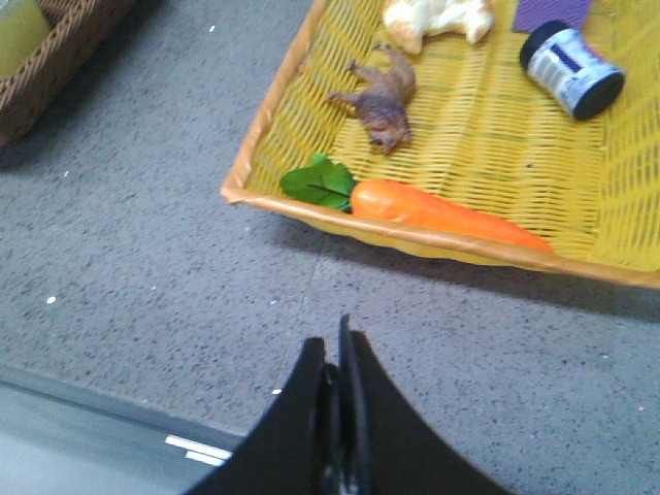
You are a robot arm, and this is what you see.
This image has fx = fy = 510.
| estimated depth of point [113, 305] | 14in |
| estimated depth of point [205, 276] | 15in |
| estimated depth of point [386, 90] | 16in |
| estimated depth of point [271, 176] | 14in |
